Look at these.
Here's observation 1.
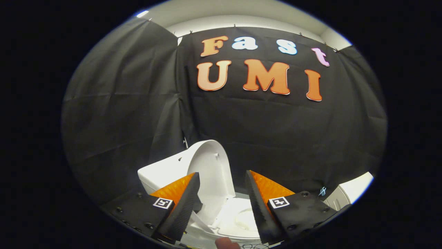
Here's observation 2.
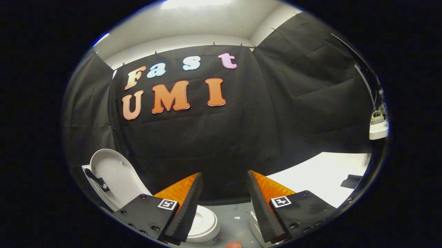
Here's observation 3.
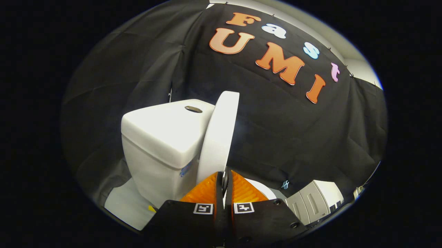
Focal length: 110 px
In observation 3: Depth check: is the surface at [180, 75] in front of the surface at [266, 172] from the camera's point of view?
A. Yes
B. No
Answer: A.
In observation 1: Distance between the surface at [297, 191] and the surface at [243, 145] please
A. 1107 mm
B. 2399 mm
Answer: A.
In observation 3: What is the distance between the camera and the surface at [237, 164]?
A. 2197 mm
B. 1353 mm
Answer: B.
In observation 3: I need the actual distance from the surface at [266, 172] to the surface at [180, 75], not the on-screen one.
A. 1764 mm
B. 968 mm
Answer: A.
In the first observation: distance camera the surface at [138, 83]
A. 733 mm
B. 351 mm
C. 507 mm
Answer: A.
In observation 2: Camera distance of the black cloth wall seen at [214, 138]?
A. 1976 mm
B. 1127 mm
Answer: B.
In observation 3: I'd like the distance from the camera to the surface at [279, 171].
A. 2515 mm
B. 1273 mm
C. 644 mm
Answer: B.
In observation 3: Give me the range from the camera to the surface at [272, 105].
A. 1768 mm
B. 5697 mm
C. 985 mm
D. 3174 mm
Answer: C.
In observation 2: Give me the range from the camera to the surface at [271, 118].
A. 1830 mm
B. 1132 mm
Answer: B.
